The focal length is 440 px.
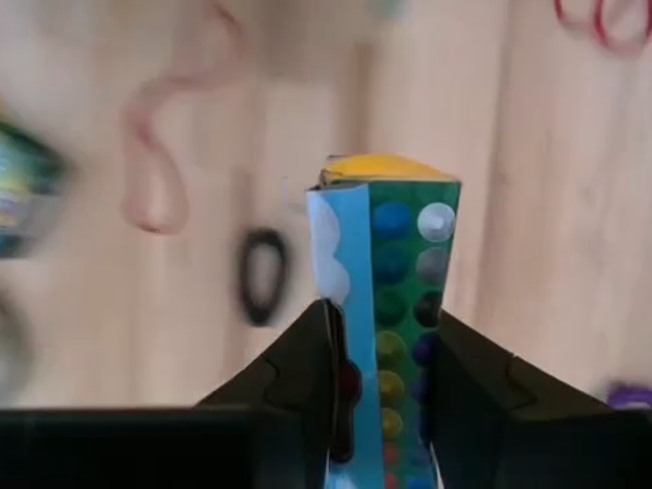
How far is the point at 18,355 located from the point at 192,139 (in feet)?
0.600

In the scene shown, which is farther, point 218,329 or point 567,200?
point 218,329

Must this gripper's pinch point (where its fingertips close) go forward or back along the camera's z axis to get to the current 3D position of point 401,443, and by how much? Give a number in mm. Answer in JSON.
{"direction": "back", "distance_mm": 25}

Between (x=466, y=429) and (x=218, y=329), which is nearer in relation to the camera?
(x=466, y=429)

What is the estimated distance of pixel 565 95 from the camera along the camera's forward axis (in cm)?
24.6

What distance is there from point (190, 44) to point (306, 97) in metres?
0.074

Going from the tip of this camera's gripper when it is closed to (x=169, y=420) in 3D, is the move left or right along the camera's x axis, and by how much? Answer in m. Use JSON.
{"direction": "left", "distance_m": 0.025}

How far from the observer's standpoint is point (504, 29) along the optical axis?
24.3cm

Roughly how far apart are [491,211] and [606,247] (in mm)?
72

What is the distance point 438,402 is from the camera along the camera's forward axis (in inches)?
3.32

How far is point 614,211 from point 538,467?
25.2 cm

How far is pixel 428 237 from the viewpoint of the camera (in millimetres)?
76

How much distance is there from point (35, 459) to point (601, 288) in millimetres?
293

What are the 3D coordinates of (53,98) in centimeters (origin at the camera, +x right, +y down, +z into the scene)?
(-16.4, -8.8, 26.7)

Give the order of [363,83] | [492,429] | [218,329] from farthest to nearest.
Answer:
[218,329] > [363,83] > [492,429]

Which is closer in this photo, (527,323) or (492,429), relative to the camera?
(492,429)

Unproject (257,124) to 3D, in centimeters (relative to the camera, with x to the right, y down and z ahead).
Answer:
(-4.0, -7.1, 26.0)

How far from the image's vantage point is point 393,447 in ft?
0.278

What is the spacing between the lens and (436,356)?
83 millimetres

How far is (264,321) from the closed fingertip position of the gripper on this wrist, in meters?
0.178

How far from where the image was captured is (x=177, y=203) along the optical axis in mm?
271

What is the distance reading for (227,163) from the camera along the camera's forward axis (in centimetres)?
26.5

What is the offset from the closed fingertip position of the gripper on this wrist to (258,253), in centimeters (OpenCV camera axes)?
(-5.4, -1.5, 16.2)

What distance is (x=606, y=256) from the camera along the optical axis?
0.256 metres

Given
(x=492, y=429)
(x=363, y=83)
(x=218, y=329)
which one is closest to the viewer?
(x=492, y=429)

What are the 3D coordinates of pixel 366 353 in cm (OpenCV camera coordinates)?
(0.7, 2.0, 8.1)
